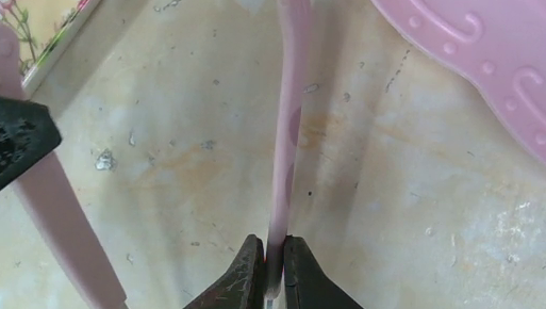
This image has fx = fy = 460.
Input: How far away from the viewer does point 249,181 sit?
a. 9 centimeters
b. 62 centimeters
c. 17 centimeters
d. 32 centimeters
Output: c
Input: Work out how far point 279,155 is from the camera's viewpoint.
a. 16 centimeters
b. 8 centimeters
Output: a
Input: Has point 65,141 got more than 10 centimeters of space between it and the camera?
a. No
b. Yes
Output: b
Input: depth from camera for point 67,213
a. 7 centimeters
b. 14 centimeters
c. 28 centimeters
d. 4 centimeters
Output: b
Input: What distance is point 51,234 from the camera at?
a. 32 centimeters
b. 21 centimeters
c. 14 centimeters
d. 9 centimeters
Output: c
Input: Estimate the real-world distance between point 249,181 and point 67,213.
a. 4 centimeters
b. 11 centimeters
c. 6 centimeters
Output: c
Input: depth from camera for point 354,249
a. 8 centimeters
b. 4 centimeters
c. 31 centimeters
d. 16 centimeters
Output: d
